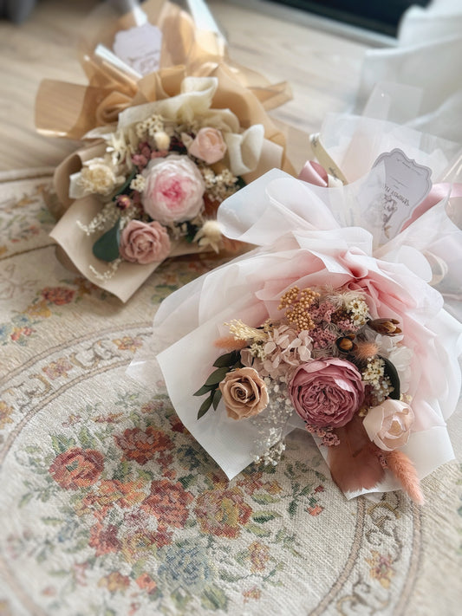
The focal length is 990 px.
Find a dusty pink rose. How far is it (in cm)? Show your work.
Pixel: (327, 392)
Edges: (289, 395), (363, 389)
Size in pixels = √((363 - 289)² + (395 - 389)²) = 74 px
Actual size ≈ 6.2 cm
Depth = focal length · actual size / size in pixels = 990 · 6.2 / 74 = 82.9 cm
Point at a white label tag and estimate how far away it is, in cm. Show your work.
Pixel: (400, 191)
Edges: (388, 239), (406, 157)
Size in pixels = √((406 - 388)² + (239 - 157)²) = 84 px
Actual size ≈ 7.5 cm
Depth = focal length · actual size / size in pixels = 990 · 7.5 / 84 = 88.4 cm
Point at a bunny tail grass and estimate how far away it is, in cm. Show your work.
Pixel: (406, 475)
Edges: (392, 451), (422, 504)
Size in pixels = √((422 - 392)² + (504 - 451)²) = 61 px
Actual size ≈ 5.2 cm
Depth = focal length · actual size / size in pixels = 990 · 5.2 / 61 = 84.4 cm
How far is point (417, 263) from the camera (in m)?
0.853
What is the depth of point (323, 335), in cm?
83.1
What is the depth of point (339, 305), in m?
0.838
